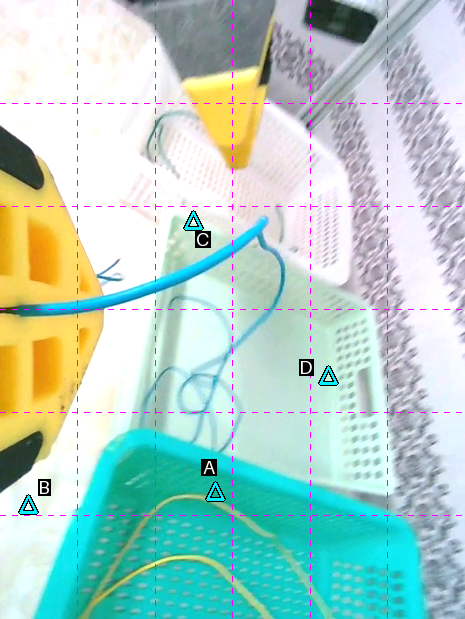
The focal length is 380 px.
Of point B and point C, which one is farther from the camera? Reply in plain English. As for point C and point B, the farther away is point C.
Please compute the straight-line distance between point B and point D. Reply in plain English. In the real scene, point B and point D are separated by 406mm, point to point.
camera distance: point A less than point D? Yes
